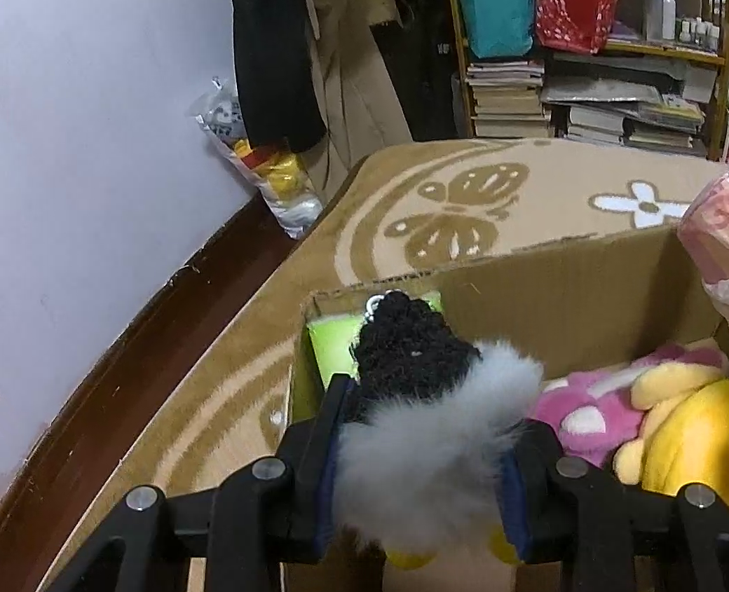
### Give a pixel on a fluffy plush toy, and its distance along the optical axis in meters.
column 425, row 449, 0.087 metres

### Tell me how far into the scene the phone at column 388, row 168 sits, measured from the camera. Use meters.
not visible

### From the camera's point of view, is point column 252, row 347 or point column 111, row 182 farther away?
point column 111, row 182

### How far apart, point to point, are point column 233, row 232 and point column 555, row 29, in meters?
1.005

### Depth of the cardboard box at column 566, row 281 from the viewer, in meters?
0.180

